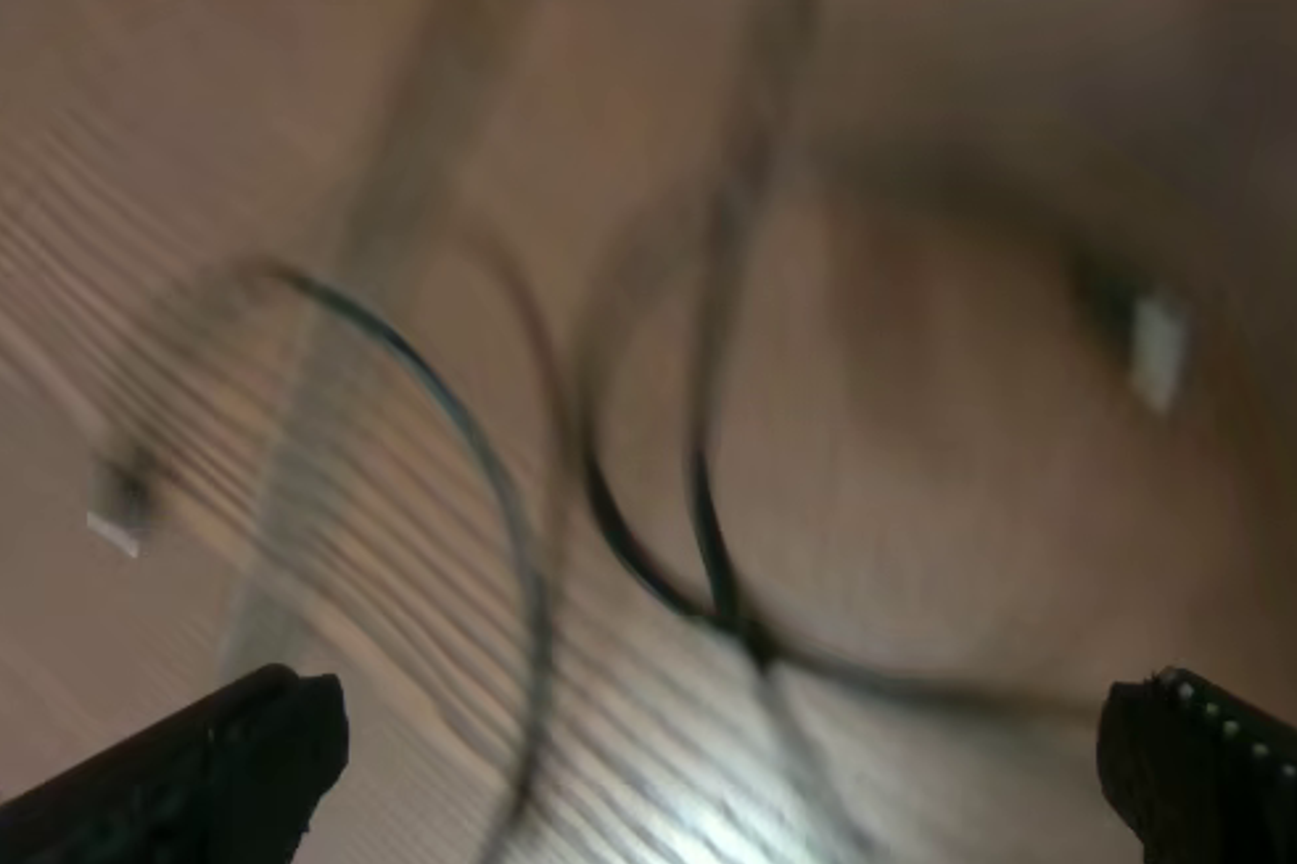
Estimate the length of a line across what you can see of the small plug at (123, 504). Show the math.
True size ≈ 3.5 cm
Endpoints: (114, 546), (138, 446)
Apparent size = √((138 - 114)² + (546 - 446)²) = 103 px
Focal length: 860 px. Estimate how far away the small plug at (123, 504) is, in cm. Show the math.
Depth = focal length × true size / apparent size = 860 × 3.5 / 103 = 29.2 cm
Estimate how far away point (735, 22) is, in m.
0.25
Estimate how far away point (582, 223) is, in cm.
25.5
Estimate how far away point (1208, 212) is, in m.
0.22
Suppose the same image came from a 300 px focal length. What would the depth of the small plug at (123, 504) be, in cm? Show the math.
Depth = focal length × true size / apparent size = 300 × 3.5 / 103 = 10.2 cm
